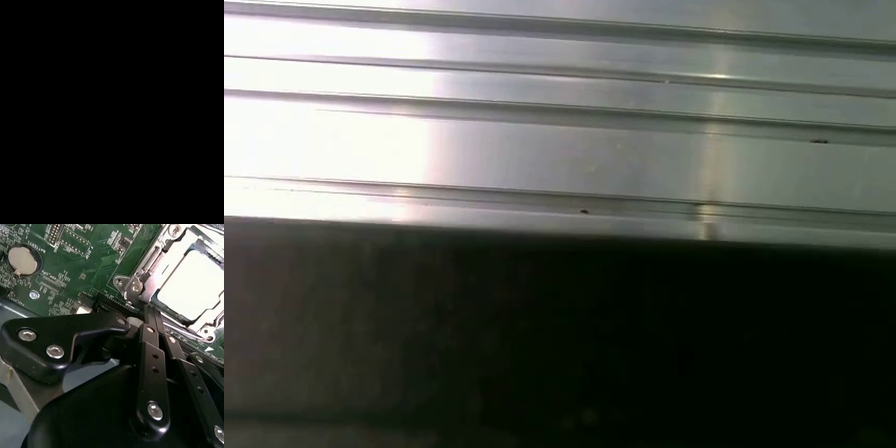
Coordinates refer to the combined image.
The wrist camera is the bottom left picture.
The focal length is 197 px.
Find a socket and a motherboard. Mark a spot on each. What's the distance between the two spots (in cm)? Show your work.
Socket: at (199, 280), depth ≈ 13.9 cm
Motherboard: at (66, 261), depth ≈ 14.3 cm
Difference in the image plane ≈ 9.8 cm
Depth difference = 14.3 - 13.9 = 0.4 cm
Straight-line distance = √(difference in the image plane² + depth difference²) = √(9.8² + 0.4²) = 9.8 cm
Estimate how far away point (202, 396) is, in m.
0.079
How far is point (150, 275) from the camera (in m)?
0.140
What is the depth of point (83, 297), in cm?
14.3
